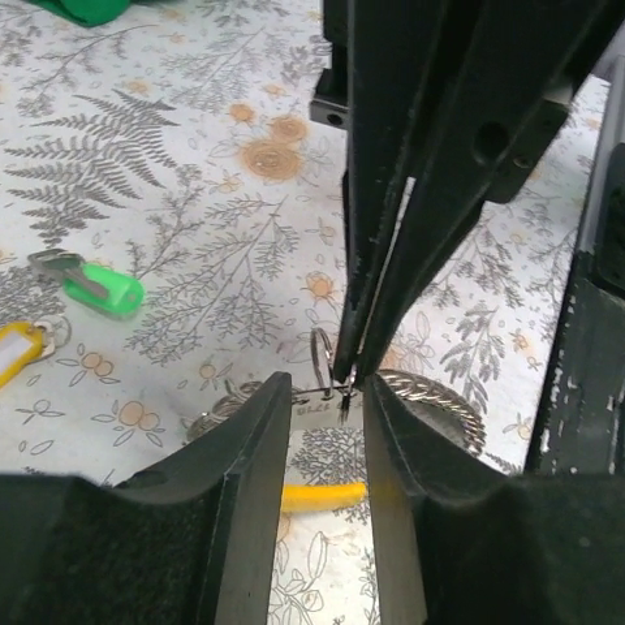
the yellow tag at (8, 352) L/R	left
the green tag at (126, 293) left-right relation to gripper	left
